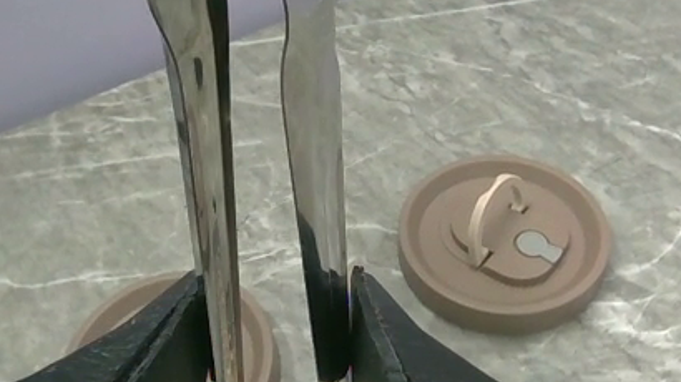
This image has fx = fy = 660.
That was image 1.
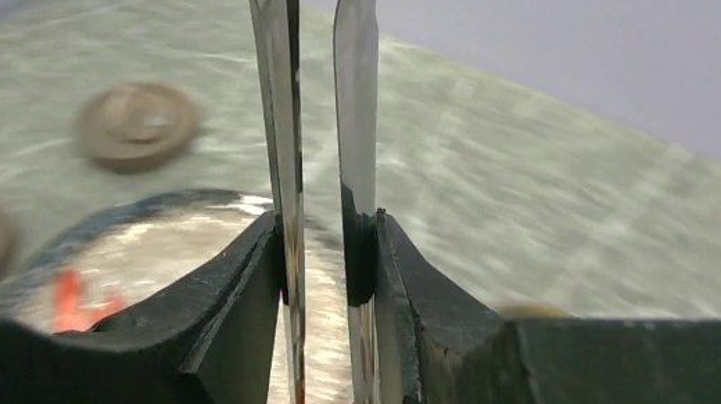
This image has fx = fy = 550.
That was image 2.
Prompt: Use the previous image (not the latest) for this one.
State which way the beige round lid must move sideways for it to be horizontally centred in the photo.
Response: left

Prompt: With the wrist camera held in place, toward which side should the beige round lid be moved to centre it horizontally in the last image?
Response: right

